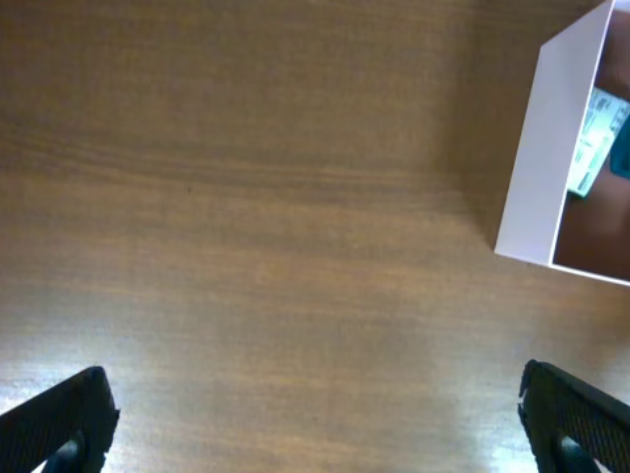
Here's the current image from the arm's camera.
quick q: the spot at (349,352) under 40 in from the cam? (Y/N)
Y

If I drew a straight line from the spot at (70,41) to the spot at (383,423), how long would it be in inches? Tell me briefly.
I get 17.7 in.

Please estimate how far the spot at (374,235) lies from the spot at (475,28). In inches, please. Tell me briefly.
My estimate is 8.1 in.

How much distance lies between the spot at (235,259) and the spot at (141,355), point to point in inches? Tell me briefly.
Somewhere around 5.0 in.

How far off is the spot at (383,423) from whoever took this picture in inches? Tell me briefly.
The depth is 15.7 in.

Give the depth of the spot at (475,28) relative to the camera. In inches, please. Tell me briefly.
The camera is 14.8 in from the spot at (475,28).

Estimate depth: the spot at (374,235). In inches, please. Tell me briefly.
It's about 15.3 in away.

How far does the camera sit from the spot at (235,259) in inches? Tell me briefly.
About 15.4 in from the camera.

